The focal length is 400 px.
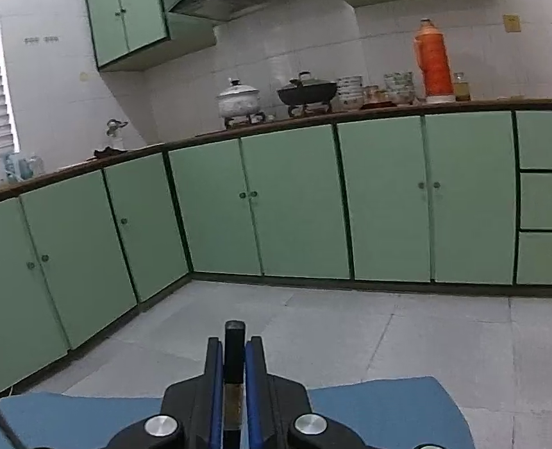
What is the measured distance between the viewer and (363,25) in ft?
6.177

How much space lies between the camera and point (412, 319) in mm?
1452

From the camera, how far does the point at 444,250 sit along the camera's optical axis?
152.4 cm

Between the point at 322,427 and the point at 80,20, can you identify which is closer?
the point at 322,427

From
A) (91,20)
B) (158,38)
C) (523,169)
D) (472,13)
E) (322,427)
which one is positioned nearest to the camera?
(322,427)

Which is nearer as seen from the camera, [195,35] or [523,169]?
[523,169]

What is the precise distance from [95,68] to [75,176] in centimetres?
110.1

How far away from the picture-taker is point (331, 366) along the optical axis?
4.139ft

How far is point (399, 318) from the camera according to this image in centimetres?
147.6

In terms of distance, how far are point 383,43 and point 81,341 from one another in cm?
206.0

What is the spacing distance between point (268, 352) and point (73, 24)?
7.352 feet

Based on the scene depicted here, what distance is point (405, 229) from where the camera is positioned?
1581 mm

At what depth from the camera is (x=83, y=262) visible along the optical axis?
154.4 centimetres

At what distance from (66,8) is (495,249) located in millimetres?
2691

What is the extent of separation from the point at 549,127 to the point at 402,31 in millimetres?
947

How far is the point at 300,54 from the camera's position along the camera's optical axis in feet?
6.856

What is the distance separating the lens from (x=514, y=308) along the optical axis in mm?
1355

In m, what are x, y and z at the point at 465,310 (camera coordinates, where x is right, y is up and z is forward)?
(0.771, -0.328, 1.432)

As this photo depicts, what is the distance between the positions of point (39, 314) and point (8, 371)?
0.887ft

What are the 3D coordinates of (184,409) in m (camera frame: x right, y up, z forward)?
(-0.021, -0.044, 0.084)

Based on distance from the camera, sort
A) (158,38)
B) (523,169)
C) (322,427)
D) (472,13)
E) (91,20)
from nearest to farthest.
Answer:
(322,427), (523,169), (472,13), (158,38), (91,20)

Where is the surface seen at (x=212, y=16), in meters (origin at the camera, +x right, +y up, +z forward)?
(-0.345, 1.244, 2.097)

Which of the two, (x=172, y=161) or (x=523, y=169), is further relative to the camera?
(x=172, y=161)
